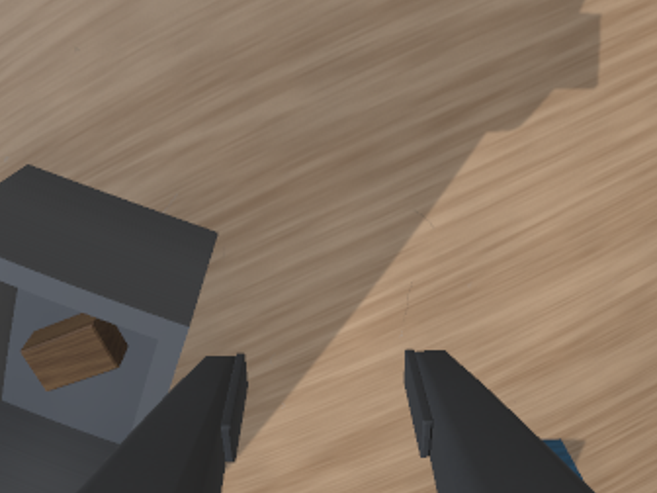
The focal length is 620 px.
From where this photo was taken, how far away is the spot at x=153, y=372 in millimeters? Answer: The spot at x=153, y=372 sits about 173 millimetres away.
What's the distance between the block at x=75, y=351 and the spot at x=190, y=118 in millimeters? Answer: My estimate is 102 millimetres.
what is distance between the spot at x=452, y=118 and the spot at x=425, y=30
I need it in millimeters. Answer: The distance is about 34 millimetres.
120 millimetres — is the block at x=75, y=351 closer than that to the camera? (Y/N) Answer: N.
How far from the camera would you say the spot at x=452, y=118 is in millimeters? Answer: Roughly 224 millimetres.
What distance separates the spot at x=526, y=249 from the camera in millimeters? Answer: The depth is 246 millimetres.
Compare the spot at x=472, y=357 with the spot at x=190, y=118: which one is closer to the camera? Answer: Going with the spot at x=190, y=118.
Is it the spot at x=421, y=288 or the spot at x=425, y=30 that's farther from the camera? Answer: It's the spot at x=421, y=288.
